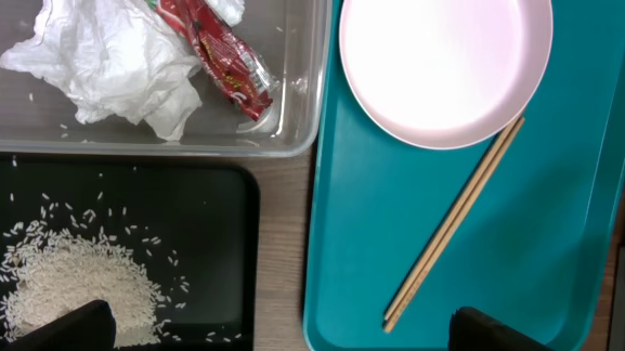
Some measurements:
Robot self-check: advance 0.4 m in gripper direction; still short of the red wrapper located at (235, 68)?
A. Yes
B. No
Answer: B
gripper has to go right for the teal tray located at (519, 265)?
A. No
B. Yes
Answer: B
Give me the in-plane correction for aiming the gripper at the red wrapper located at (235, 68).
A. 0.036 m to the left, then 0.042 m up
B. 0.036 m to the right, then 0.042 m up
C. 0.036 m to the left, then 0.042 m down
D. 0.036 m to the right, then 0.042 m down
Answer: A
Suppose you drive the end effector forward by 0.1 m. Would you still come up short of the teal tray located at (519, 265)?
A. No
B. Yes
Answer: B
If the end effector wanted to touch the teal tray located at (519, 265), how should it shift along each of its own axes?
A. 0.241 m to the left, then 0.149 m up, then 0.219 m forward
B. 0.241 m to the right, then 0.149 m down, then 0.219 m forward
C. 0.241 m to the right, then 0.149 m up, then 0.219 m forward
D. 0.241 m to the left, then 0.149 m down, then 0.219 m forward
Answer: B
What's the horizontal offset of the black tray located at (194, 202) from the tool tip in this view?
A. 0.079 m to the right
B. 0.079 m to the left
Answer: B
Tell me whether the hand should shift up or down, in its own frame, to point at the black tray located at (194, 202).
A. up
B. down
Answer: B
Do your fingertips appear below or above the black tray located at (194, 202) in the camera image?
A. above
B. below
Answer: B
